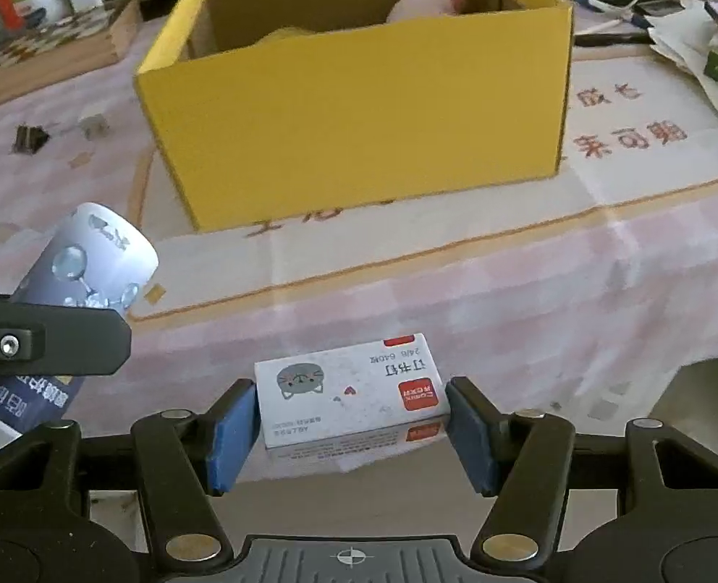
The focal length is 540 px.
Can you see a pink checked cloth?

Yep

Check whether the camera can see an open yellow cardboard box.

Yep

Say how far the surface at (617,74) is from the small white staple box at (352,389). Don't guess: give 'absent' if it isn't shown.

16.5 in

